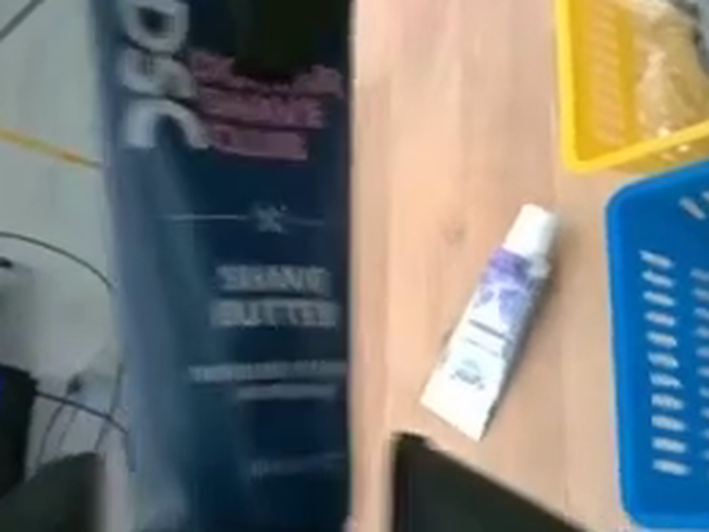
Please estimate how far pixel 443,214 lies from the dark blue tube at 219,282.
[a] 35.1cm
[b] 20.1cm
[c] 61.1cm
[d] 11.6cm
-> [a] 35.1cm
Determine the distance from pixel 235,440 to pixel 28,145.
[a] 2212.4cm
[b] 1173.8cm
[c] 330.4cm
[d] 622.8cm
-> [c] 330.4cm
Tell me how far into the scene the dark blue tube at 219,282 sits, measured from the camera.
[a] 11.1cm
[b] 64.7cm
[c] 36.0cm
[d] 20.0cm
-> [a] 11.1cm
